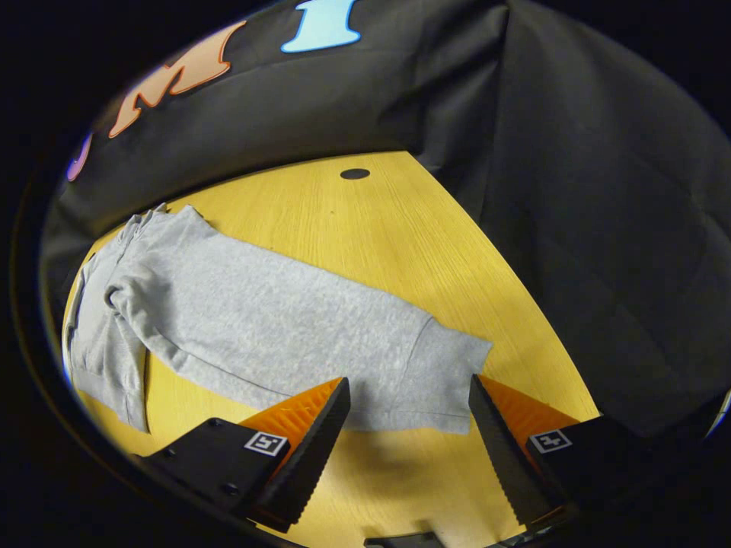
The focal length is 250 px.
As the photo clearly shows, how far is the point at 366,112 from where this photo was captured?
0.44 m

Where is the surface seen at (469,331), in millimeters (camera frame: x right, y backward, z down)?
(88, -191, 57)

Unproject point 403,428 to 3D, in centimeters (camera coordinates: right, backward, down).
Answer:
(2.1, -13.7, 12.3)

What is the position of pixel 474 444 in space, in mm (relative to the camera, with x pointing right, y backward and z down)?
(70, -119, 139)

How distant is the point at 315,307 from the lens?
0.715 ft

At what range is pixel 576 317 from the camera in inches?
16.92

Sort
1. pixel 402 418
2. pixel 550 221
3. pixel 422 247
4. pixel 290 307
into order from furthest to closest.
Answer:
pixel 550 221 → pixel 422 247 → pixel 290 307 → pixel 402 418

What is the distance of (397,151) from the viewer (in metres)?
0.54

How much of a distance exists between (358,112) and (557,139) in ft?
1.51

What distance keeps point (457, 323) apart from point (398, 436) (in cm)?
11.9

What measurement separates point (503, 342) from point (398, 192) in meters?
0.30

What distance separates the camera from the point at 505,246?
2.089 ft

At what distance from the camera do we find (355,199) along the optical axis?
35.3 centimetres

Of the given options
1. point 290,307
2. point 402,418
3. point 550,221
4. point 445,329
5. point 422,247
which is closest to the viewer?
point 402,418

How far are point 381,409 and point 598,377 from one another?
635 mm

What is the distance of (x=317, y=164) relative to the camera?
0.48m

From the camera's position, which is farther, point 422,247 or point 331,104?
point 331,104

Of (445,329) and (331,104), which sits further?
(331,104)

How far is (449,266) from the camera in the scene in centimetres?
24.9

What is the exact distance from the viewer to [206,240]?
0.30 metres

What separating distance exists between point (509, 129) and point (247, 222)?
2.177 feet

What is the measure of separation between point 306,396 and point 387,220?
0.26m

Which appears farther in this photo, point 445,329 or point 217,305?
point 217,305
